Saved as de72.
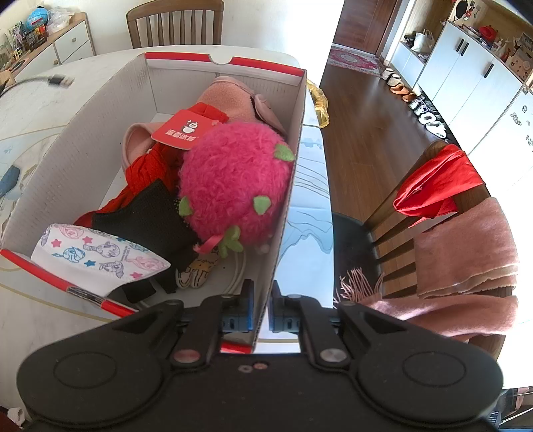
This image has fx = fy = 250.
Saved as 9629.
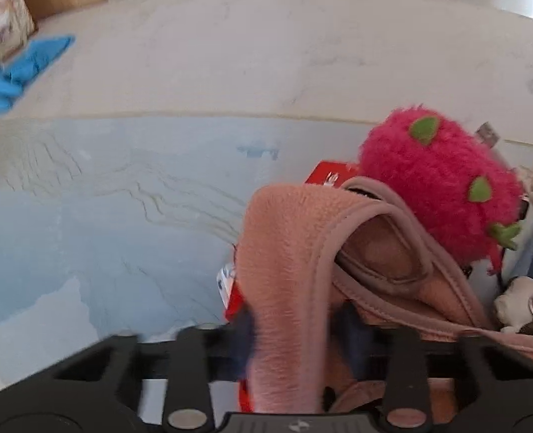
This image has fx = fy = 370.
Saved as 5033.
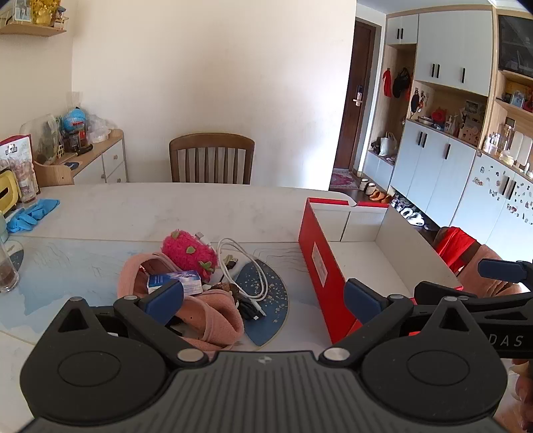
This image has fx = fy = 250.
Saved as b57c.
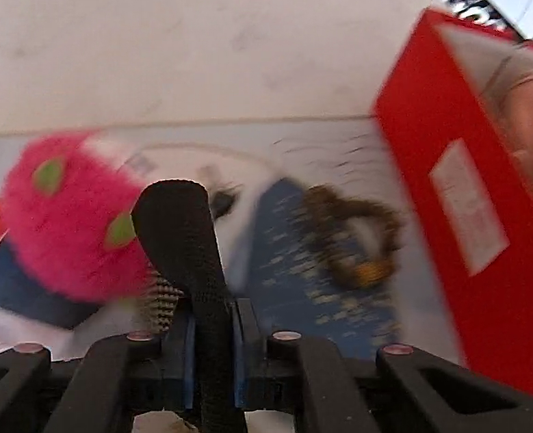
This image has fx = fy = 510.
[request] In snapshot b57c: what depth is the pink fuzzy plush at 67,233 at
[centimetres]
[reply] About 20.5 cm.
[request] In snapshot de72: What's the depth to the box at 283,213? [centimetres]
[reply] About 15.6 cm.
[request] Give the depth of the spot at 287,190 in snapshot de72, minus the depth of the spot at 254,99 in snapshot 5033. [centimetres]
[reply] -108.1 cm.
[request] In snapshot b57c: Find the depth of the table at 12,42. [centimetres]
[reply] About 36.3 cm.
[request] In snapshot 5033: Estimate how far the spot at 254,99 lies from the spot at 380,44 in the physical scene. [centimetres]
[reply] About 226.4 cm.
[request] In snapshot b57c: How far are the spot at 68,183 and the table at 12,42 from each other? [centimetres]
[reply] About 23.6 cm.
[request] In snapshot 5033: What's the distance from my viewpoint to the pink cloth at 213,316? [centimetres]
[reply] About 27.8 cm.
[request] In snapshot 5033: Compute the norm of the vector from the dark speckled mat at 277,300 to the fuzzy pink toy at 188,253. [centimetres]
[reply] About 16.1 cm.
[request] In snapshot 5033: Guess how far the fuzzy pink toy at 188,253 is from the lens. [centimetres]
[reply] About 36.1 cm.
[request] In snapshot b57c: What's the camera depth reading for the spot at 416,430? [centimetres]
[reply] About 7.6 cm.
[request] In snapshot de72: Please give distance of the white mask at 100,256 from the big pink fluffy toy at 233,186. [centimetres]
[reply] About 10.4 cm.
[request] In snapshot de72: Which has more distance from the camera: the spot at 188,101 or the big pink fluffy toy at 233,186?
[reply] The spot at 188,101.
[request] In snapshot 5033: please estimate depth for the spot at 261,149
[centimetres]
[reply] About 139.4 cm.
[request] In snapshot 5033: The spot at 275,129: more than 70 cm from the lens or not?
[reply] Yes.
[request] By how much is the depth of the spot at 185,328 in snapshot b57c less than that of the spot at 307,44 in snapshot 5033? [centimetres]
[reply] 98.6 cm.
